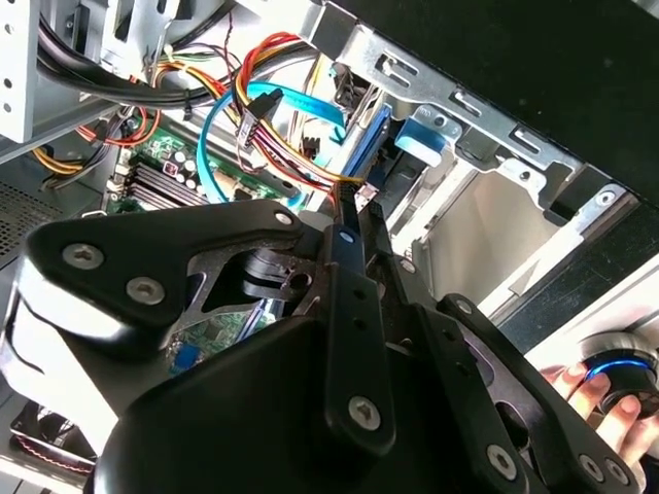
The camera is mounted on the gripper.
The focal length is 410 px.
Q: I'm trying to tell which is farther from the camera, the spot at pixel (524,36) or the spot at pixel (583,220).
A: I think the spot at pixel (583,220).
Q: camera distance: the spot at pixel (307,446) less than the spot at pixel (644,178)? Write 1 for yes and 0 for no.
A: 1
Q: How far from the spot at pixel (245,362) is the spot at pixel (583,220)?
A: Roughly 12 cm in a straight line.
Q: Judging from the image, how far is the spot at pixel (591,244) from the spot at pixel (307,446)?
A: My estimate is 12 cm.
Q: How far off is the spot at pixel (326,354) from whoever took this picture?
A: Roughly 7 cm.
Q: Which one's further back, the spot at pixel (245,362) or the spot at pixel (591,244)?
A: That's the spot at pixel (591,244).
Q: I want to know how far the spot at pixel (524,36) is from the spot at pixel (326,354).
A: Just about 10 cm.
